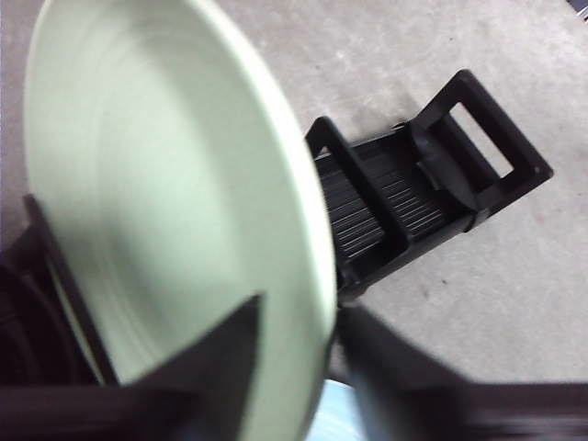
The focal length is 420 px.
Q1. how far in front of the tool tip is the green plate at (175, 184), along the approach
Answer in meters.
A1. 0.062

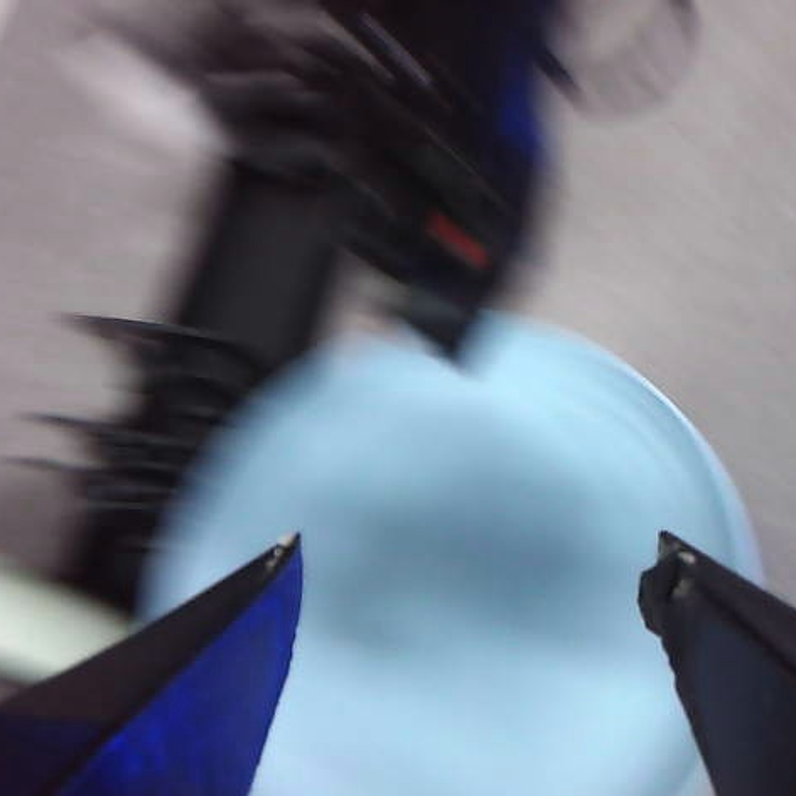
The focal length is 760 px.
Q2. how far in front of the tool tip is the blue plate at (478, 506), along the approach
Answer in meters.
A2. 0.184

